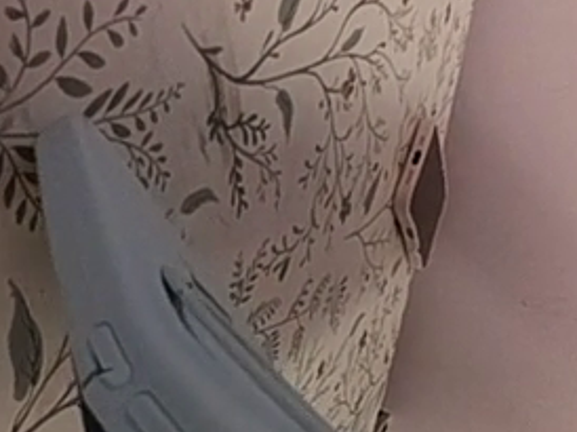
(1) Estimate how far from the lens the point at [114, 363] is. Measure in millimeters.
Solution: 85 mm.
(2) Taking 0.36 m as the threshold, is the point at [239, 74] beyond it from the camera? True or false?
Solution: False.
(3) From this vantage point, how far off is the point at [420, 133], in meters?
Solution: 0.503 m.
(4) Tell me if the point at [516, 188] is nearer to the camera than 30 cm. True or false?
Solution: False.
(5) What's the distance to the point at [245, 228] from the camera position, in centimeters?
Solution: 26.8 cm.
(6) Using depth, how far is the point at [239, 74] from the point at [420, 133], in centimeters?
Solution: 29.3 cm.
